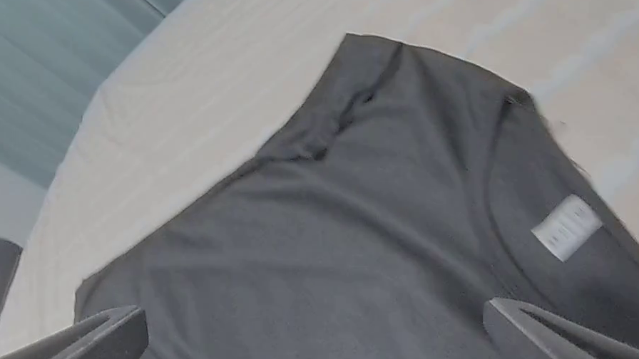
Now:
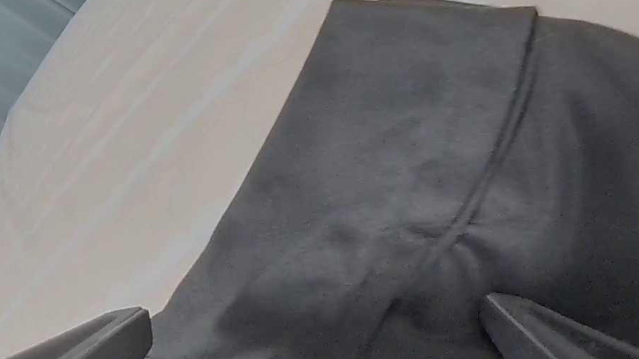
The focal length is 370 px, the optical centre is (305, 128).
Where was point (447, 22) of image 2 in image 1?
[378, 43]
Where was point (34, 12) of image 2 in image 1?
[127, 8]
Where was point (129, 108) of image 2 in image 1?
[238, 77]
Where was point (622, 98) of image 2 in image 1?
[415, 65]
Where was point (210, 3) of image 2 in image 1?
[291, 25]
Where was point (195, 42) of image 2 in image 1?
[282, 45]
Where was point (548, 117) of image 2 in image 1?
[396, 71]
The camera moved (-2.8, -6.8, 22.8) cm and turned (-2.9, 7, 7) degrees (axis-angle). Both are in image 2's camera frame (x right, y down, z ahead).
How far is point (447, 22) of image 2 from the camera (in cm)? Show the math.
Match in image 1: (378, 43)
Lens distortion: too large to triangulate
Estimated depth ~ 10.6 cm
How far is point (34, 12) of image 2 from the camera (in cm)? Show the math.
Match in image 1: (127, 8)
Lens distortion: too large to triangulate
Estimated depth ~ 118.2 cm
